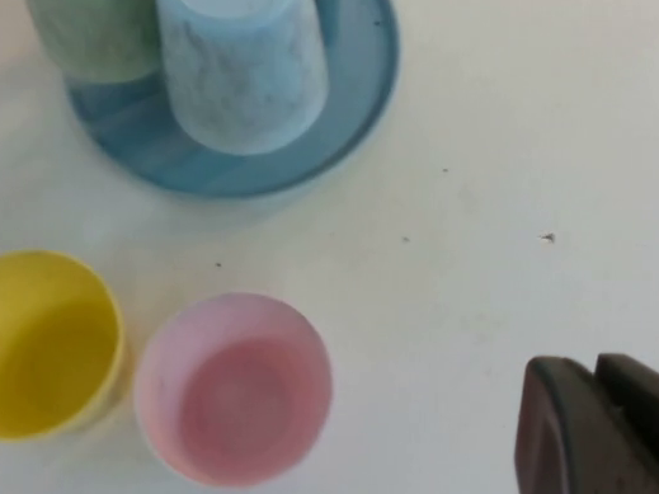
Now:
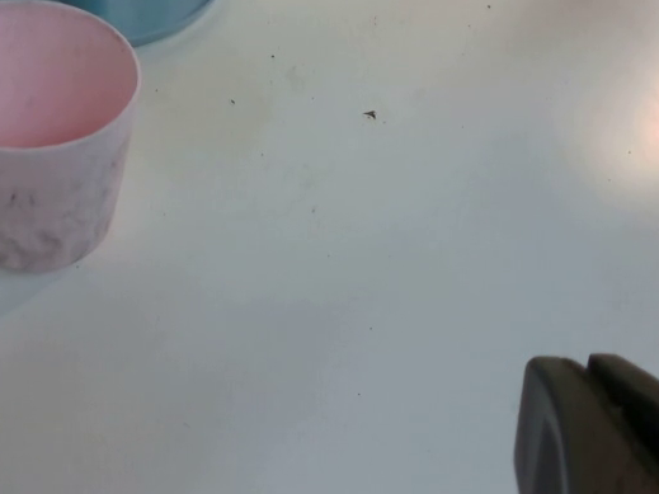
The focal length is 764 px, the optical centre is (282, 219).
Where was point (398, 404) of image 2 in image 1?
out of view
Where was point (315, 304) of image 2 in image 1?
[489, 476]
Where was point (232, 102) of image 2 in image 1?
[406, 237]
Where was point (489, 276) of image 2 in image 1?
hidden
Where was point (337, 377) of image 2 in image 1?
out of view
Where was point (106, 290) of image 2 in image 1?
[305, 472]
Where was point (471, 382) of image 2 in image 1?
out of view
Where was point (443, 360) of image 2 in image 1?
out of view
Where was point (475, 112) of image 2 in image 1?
out of view
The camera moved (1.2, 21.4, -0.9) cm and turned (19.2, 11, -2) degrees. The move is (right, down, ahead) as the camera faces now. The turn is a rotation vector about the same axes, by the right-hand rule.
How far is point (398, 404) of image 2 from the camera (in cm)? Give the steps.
Same point in image 1: out of view, so can't triangulate
Estimated depth ≈ 31.9 cm
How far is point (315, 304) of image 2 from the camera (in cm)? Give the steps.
Same point in image 1: (489, 476)
Lens distortion: small
With the camera's turn undone = (489, 476) rotated by (-19.2, -11, 2) degrees = (346, 801)
Shift in y = 801 − 304 = 497 px
Pixels from centre = 801 − 219 = 582 px
Depth = (focal length × move down − pixels from centre × move ahead) / shift = (764 × 21.4 − 582 × (-0.9)) / 497 = (16349.6 − (-523.8)) / 497 = 16873.4 / 497 = 34.0 cm
